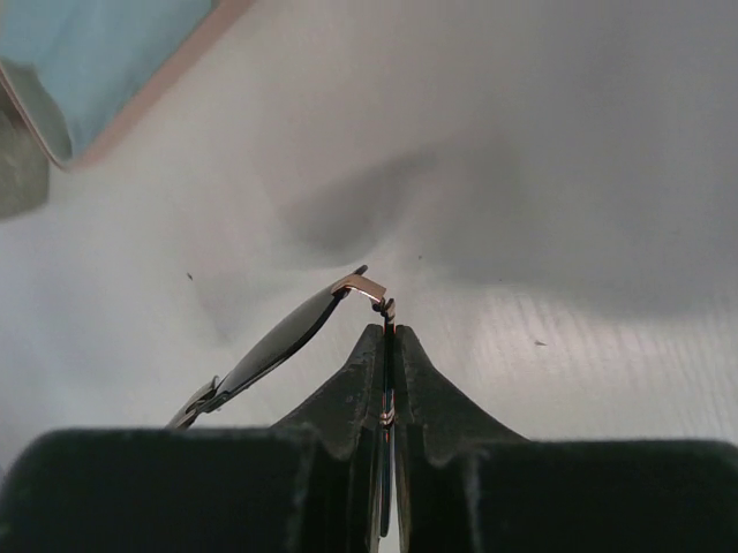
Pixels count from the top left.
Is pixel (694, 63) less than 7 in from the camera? Yes.
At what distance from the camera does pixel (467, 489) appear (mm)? It's about 32 mm away.
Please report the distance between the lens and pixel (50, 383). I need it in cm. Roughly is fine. I'd estimate 41 cm.
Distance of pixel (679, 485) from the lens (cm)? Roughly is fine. I'd say 3 cm.
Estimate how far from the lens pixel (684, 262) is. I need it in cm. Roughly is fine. Its depth is about 12 cm.
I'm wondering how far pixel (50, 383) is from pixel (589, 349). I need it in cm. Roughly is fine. 42 cm
